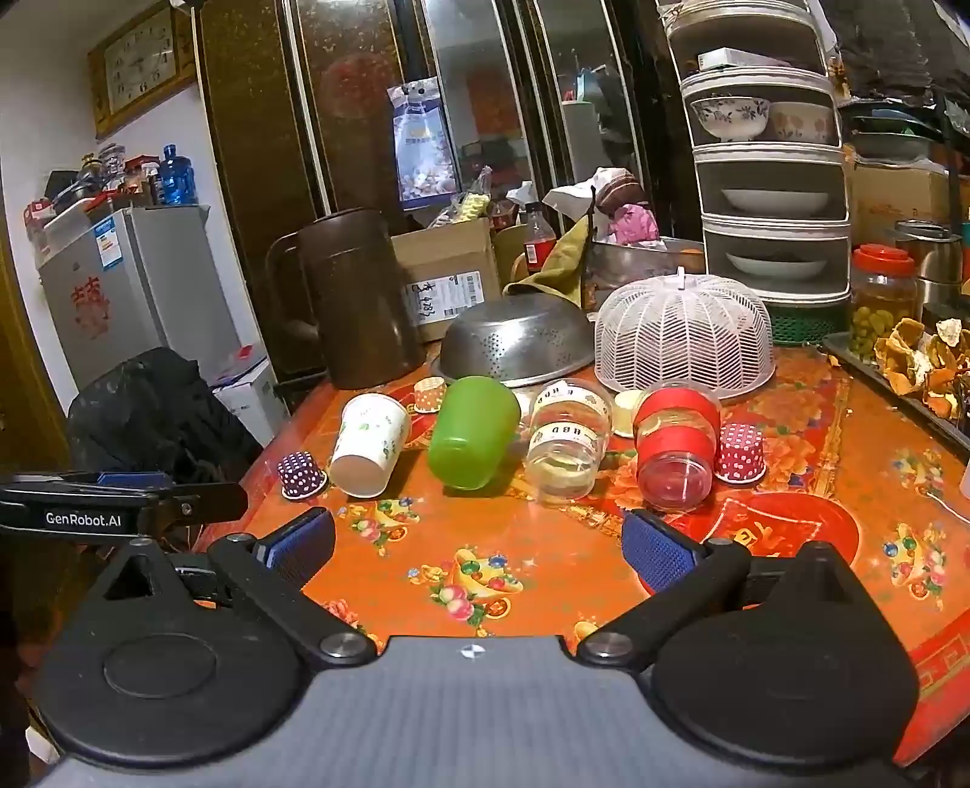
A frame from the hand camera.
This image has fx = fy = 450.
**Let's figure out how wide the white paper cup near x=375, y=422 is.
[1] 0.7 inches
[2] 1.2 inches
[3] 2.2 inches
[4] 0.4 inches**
[3] 2.2 inches

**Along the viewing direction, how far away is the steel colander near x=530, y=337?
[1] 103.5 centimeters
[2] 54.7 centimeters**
[2] 54.7 centimeters

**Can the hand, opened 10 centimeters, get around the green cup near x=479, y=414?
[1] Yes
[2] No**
[1] Yes

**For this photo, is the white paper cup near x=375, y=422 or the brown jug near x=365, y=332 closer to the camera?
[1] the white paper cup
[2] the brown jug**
[1] the white paper cup

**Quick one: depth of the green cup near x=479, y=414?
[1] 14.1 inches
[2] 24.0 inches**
[1] 14.1 inches

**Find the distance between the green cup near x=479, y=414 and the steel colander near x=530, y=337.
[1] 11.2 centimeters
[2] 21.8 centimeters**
[2] 21.8 centimeters

